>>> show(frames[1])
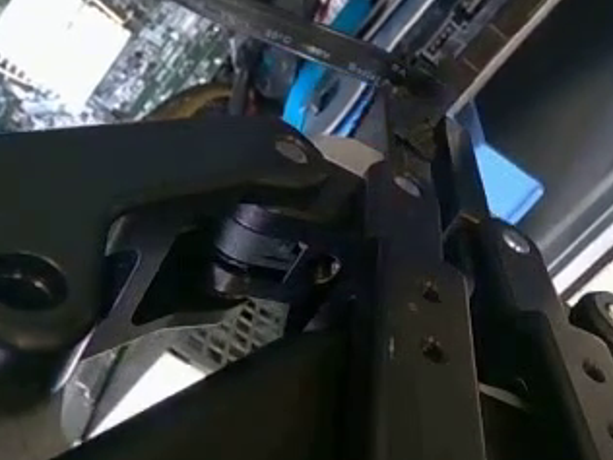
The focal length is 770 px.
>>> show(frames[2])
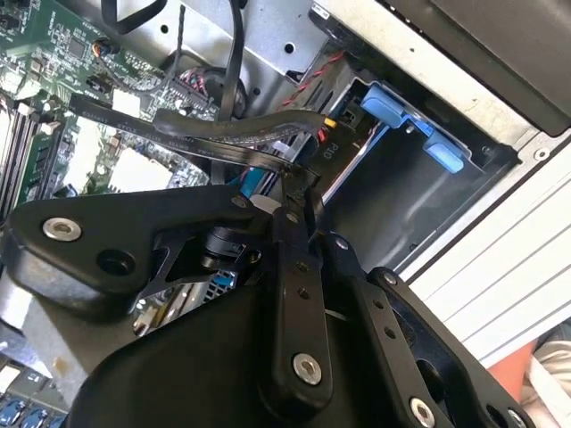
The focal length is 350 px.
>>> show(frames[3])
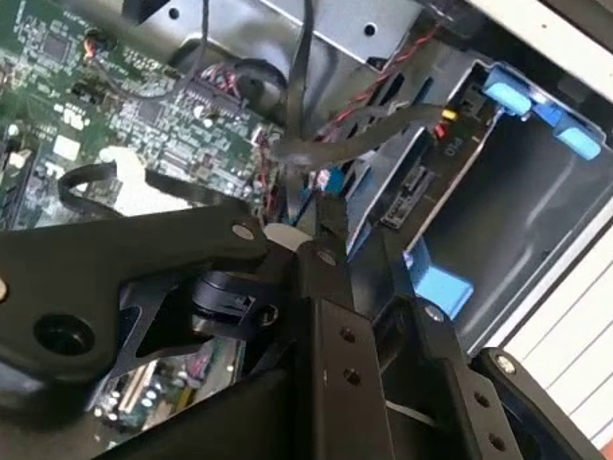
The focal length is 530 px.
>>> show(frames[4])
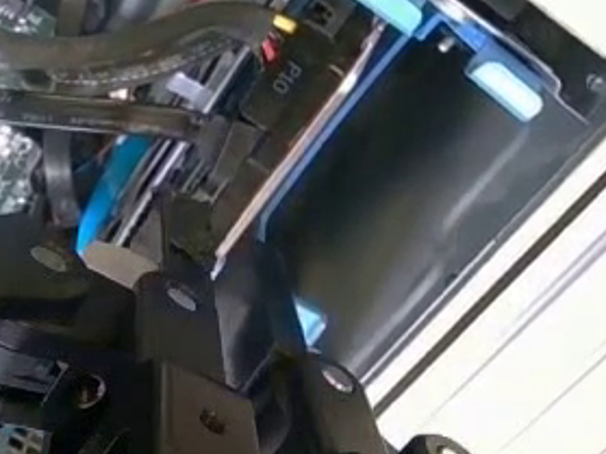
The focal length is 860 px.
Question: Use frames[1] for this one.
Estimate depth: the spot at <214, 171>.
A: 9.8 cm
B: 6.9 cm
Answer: A

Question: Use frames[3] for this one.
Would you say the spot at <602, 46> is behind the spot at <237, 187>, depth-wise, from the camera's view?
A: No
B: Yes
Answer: A

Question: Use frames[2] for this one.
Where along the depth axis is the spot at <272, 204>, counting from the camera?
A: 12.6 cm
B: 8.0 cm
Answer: A

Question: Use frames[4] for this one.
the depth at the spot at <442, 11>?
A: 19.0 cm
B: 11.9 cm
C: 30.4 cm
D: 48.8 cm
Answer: A

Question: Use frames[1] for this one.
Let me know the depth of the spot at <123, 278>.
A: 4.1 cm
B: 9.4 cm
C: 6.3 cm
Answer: B

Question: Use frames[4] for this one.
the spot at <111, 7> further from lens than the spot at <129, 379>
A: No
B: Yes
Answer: B

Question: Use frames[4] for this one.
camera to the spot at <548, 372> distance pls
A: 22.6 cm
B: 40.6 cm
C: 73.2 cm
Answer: B

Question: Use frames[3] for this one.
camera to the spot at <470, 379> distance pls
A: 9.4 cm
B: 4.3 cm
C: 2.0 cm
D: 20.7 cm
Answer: A

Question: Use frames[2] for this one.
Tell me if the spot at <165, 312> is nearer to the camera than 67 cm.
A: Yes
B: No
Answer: A

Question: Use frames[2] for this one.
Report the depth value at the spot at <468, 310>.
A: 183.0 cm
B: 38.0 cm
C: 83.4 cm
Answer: B

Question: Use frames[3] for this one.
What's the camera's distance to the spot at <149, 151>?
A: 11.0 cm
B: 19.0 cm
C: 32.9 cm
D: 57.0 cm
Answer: C

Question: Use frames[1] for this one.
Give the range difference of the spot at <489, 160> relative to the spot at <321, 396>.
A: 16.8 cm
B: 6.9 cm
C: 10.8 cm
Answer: C

